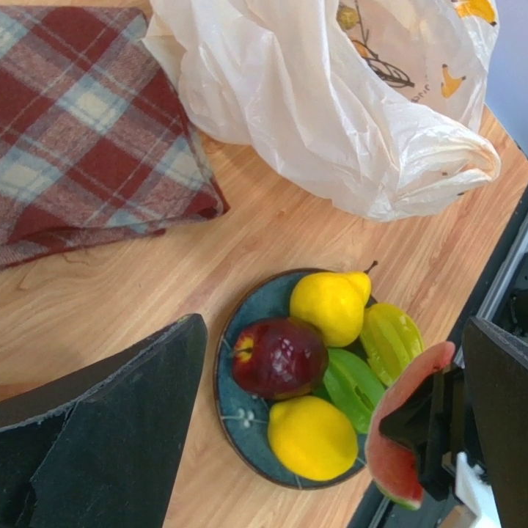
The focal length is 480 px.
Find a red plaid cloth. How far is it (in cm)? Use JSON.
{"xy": [34, 160], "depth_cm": 37.0}
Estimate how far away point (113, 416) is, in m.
0.088
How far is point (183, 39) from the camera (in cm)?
39.9
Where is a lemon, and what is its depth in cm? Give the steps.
Location: (311, 433)
Edge pixels: (302, 397), (322, 480)
Size in the image = √((322 − 302)² + (480 − 397)²) = 85 px
Physical size ≈ 7.5 cm
Depth = focal length × physical size ÷ size in the image = 480 × 7.5 ÷ 85 = 42.4 cm
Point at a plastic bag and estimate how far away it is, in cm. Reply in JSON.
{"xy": [353, 101], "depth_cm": 34.9}
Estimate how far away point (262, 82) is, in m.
0.386
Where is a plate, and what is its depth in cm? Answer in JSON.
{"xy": [243, 408], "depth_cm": 43.2}
